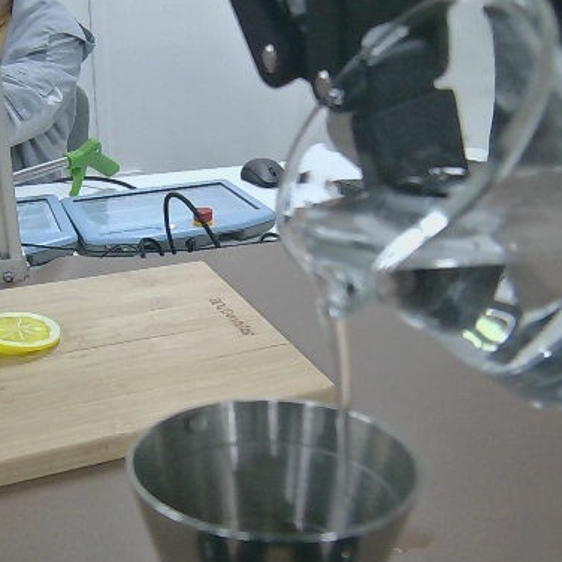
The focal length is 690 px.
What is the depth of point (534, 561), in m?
0.34
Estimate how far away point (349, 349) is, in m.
0.53
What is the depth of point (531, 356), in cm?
12.3
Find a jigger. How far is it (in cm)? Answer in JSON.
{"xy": [275, 514], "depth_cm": 17.6}
